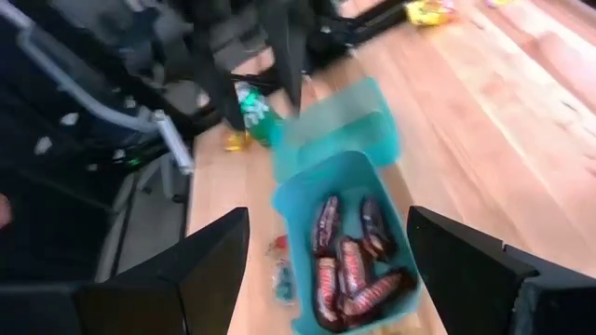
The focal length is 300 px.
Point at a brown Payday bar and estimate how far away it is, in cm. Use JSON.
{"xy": [328, 220], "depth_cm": 41.3}
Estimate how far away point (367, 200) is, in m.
0.387
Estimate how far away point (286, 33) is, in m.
0.212
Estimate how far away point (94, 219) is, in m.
2.149
